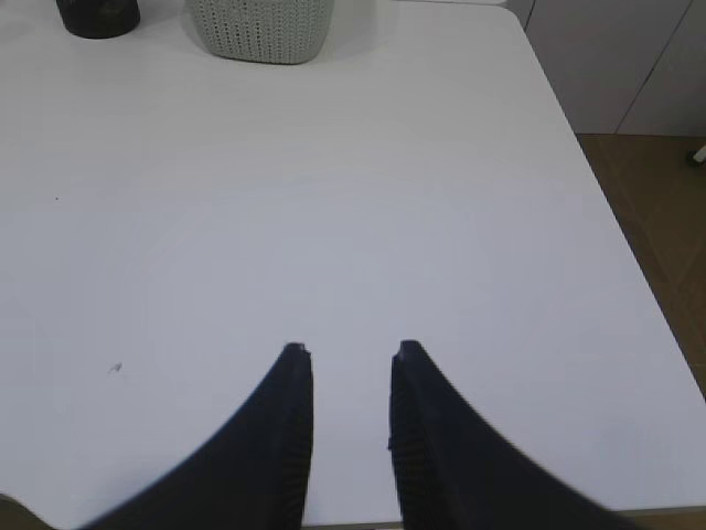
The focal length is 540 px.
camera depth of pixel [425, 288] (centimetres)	40.6
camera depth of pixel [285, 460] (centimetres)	7.7
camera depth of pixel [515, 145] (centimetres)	52.1
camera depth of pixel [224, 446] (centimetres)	7.7
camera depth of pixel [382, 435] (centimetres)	33.4
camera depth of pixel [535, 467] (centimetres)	7.3
